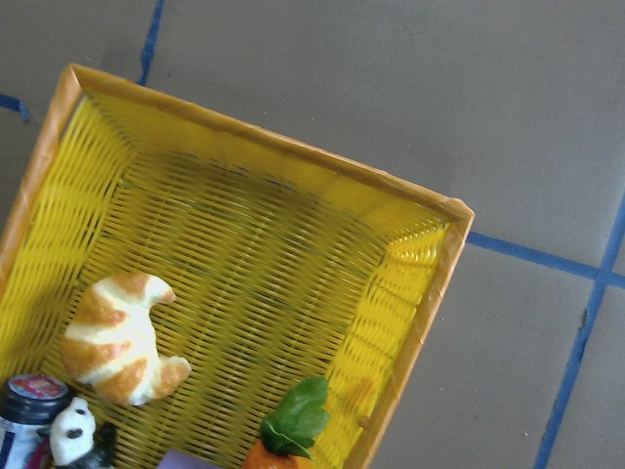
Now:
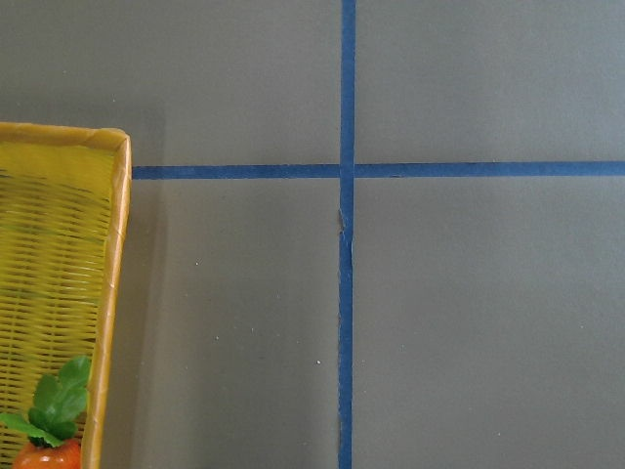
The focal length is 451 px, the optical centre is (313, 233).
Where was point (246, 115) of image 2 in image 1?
[529, 198]
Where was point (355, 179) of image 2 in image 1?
[608, 286]
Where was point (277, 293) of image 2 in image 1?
[508, 366]
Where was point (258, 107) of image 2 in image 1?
[542, 194]
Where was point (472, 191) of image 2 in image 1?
out of view
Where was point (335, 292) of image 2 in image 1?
[559, 379]
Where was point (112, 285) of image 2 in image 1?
[421, 342]
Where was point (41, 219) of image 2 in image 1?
[313, 238]
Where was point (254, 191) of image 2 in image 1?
[515, 269]
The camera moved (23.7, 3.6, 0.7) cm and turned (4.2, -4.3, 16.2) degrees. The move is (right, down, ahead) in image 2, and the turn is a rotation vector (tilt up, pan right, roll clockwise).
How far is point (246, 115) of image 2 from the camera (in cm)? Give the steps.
Same point in image 1: (529, 198)
Lens distortion: small
Corrected for the turn = (529, 198) rotated by (-4.2, 4.3, -16.2) degrees = (555, 165)
Parallax in x = 555 - 246 = 309 px
Pixels from centre = 555 - 313 = 242 px
Depth = (focal length · move right - pixels from centre · move ahead) / parallax = (451 · 23.7 - 242 · 0.7) / 309 = (10688.7 - 169.4) / 309 = 10519.3 / 309 = 34.0 cm
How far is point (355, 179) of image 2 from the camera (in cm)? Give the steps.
Same point in image 1: (608, 286)
Lens distortion: small
Corrected for the turn = (608, 286) rotated by (-4.2, 4.3, -16.2) degrees = (668, 228)
Parallax in x = 668 - 355 = 313 px
Pixels from centre = 668 - 313 = 355 px
Depth = (focal length · move right - pixels from centre · move ahead) / parallax = (451 · 23.7 - 355 · 0.7) / 313 = (10688.7 - 248.5) / 313 = 10440.2 / 313 = 33.4 cm
